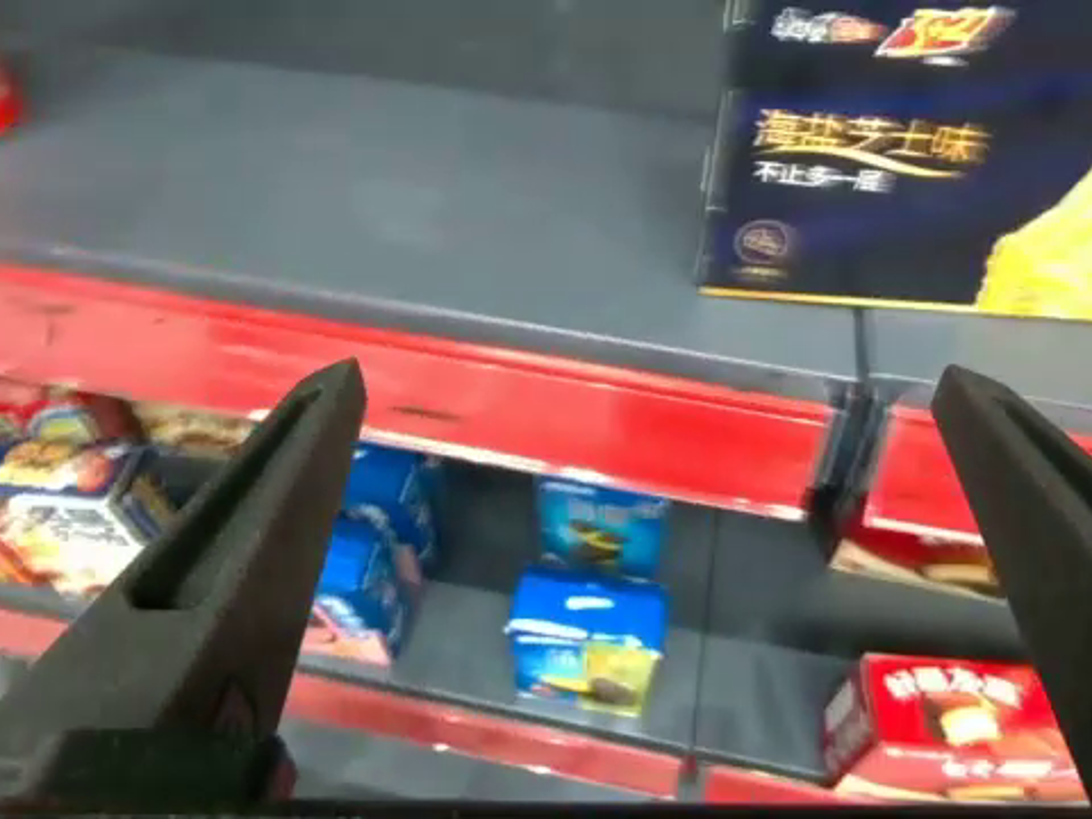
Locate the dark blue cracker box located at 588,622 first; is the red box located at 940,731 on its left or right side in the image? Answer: right
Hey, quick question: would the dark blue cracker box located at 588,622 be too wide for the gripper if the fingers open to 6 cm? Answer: Yes
